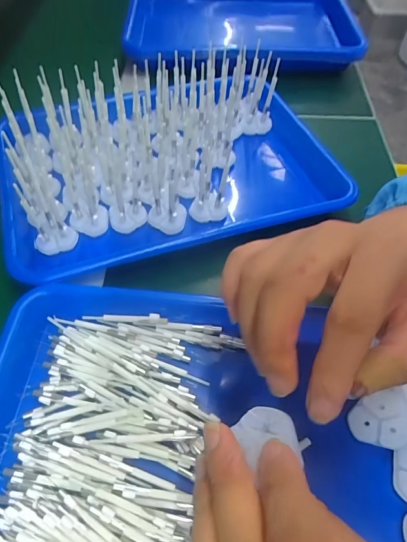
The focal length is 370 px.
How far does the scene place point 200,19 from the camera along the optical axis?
68.2 cm

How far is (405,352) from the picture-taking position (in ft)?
0.592

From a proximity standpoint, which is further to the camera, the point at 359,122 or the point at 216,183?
the point at 359,122

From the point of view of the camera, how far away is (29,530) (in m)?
0.187

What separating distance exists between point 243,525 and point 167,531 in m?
0.104

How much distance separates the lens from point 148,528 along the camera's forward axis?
0.196 m

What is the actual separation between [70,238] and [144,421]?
0.618 feet

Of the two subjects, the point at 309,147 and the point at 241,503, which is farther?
the point at 309,147

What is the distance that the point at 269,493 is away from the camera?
0.126 m

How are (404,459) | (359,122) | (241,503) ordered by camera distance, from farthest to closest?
(359,122) → (404,459) → (241,503)

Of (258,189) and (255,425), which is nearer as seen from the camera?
(255,425)

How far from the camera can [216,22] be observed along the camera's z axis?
689 mm

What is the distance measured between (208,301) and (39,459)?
162 mm

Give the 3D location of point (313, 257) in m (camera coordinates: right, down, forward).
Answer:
(0.052, -0.005, 0.181)

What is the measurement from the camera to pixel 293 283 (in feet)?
0.572

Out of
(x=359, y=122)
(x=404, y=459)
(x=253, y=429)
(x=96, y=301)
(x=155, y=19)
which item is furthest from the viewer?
(x=155, y=19)

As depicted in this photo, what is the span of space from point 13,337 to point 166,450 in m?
0.147

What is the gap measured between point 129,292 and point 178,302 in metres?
0.039

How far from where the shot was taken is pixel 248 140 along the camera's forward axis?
1.520ft

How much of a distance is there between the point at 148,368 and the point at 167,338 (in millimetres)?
32

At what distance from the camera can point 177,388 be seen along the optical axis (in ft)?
0.854

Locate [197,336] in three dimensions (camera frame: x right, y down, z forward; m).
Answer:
(-0.005, 0.054, 0.288)

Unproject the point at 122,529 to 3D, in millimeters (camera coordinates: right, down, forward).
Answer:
(-47, 151, 194)
